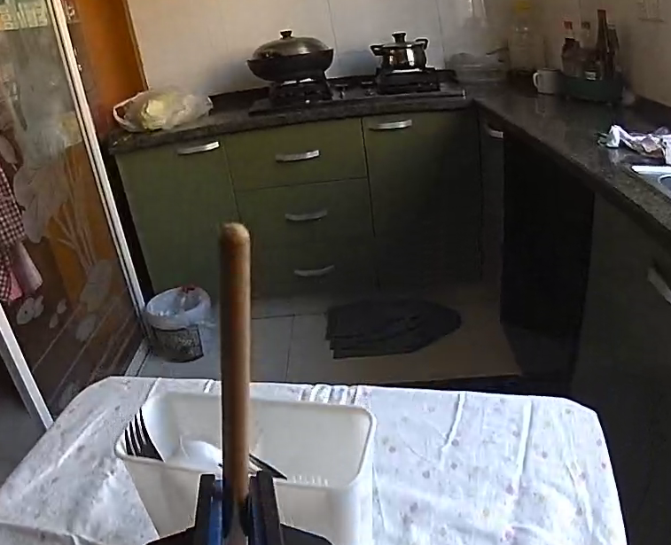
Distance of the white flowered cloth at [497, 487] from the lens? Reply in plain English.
Depth: 42.7cm.

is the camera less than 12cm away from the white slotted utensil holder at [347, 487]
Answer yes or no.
no

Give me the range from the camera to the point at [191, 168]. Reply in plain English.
The point at [191, 168] sits about 184.7cm away.

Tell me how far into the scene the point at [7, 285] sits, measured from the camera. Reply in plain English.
Somewhere near 116.7cm.

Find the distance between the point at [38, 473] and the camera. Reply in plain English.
It's 47.2cm away.

